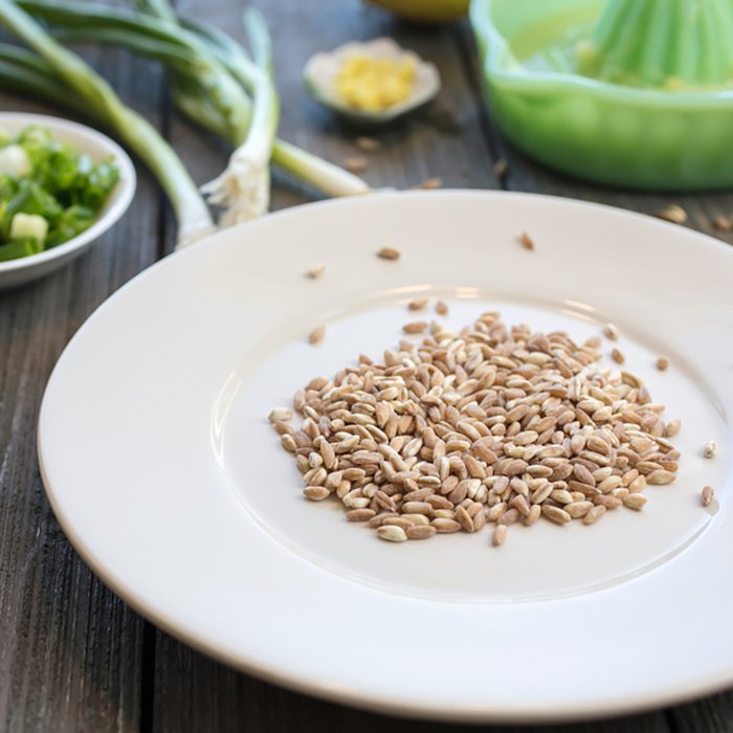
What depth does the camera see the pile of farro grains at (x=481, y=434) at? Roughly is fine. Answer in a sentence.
From the lens, the pile of farro grains at (x=481, y=434) is about 51 cm away.
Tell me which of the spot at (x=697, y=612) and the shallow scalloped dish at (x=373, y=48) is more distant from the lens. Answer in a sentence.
In terms of distance to the camera, between the spot at (x=697, y=612) and the shallow scalloped dish at (x=373, y=48) the larger belongs to the shallow scalloped dish at (x=373, y=48).
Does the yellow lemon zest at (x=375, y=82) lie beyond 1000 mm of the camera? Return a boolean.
False
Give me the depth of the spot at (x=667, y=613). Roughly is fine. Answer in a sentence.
The camera is separated from the spot at (x=667, y=613) by 45 cm.
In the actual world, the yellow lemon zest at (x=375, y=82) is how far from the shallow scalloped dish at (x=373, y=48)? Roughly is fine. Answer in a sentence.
Measured in 3D, the distance from the yellow lemon zest at (x=375, y=82) to the shallow scalloped dish at (x=373, y=48) is 3 cm.
